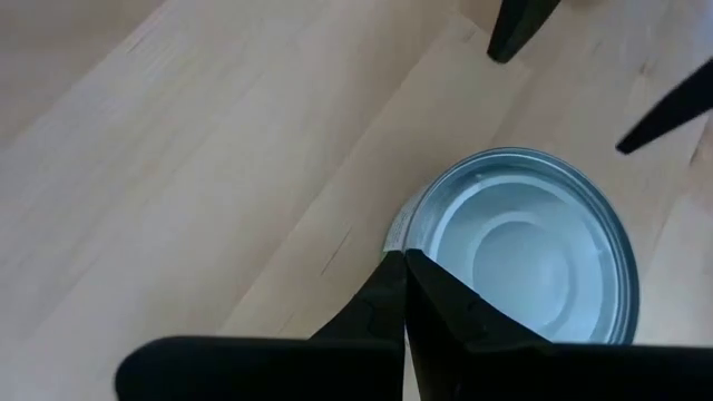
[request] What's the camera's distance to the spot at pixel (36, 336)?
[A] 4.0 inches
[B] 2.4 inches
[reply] A
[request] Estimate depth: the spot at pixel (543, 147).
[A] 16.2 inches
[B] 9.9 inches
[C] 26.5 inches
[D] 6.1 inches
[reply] D
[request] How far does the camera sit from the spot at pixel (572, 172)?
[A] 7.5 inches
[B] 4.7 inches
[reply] B
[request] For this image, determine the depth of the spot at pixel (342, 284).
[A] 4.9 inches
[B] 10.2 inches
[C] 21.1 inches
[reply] A
